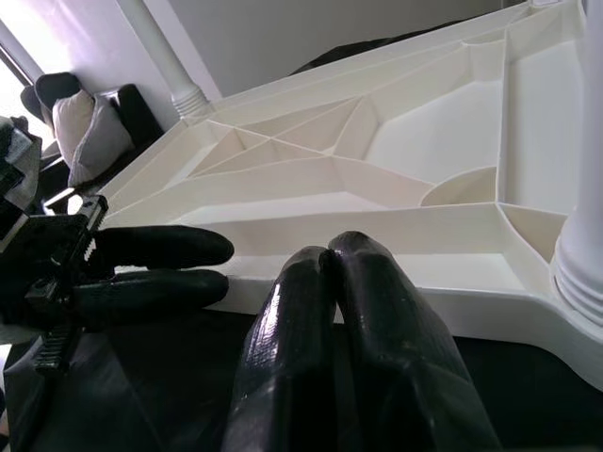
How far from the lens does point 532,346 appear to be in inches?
5.27

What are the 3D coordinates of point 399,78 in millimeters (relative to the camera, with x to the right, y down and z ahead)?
(85, -123, 325)

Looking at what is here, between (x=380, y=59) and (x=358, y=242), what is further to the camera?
(x=380, y=59)

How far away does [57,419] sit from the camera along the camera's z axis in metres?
0.214

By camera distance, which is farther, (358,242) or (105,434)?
(105,434)

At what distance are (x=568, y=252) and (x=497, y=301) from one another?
0.029 meters

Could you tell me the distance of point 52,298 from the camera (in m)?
0.166

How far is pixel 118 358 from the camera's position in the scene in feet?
0.764

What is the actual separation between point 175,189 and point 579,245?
11.46 inches

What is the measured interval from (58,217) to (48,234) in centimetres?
1.3

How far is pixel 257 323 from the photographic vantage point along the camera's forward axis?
69mm

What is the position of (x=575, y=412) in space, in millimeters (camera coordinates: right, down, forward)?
(84, 59, 115)

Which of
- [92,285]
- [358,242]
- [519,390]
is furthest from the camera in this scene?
[92,285]

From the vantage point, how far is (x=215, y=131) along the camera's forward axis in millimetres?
484

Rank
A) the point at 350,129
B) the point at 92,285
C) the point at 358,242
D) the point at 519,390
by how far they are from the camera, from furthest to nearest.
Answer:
1. the point at 350,129
2. the point at 92,285
3. the point at 519,390
4. the point at 358,242

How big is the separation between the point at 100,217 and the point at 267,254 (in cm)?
10.0

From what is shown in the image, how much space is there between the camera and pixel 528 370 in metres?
0.128

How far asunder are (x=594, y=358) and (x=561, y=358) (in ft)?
0.054

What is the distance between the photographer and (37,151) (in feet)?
0.582

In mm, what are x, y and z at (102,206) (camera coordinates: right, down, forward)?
(-120, -9, 226)

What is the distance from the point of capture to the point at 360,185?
239 mm

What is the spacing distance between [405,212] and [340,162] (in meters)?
0.085

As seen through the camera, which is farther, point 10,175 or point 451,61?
point 451,61
